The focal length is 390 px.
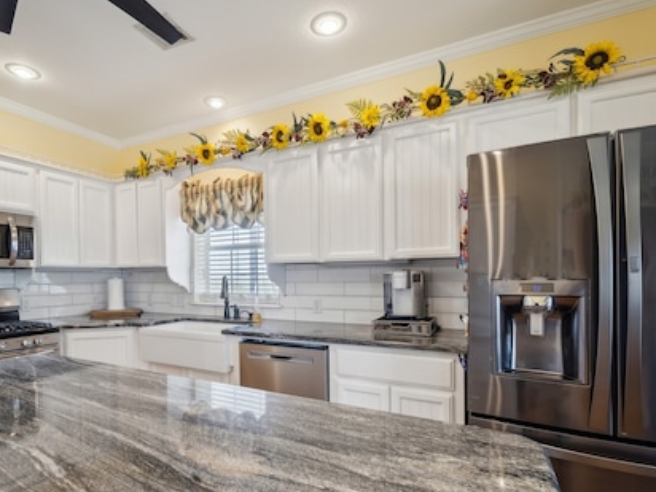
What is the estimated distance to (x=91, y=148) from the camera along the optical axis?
3783 mm

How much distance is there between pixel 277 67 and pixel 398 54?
2.74 ft

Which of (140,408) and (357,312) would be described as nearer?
(140,408)

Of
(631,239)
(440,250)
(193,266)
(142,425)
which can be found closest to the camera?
(142,425)

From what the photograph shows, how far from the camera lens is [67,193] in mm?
3167

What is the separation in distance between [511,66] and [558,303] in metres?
1.70

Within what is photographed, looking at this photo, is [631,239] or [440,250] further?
[440,250]

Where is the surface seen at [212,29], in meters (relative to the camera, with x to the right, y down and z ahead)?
(-0.71, -1.28, 2.38)

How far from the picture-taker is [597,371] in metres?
1.57

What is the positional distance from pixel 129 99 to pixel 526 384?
3375 millimetres

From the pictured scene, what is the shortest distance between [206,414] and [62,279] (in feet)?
10.6

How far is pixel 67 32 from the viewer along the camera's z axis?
230cm

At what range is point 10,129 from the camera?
10.1ft

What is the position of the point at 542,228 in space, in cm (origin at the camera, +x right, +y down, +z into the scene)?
(86, -6, 172)

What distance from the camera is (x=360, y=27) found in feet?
8.24

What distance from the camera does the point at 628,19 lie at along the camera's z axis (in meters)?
2.48

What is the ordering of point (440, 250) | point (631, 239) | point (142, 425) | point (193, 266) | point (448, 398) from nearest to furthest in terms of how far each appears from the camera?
point (142, 425), point (631, 239), point (448, 398), point (440, 250), point (193, 266)

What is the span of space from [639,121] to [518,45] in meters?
0.92

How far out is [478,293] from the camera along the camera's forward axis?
1817 mm

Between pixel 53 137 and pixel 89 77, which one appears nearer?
pixel 89 77

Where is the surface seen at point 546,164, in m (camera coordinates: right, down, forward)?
(0.87, -0.32, 1.74)

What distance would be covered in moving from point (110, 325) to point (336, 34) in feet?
8.75

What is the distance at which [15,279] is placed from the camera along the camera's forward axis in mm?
2949
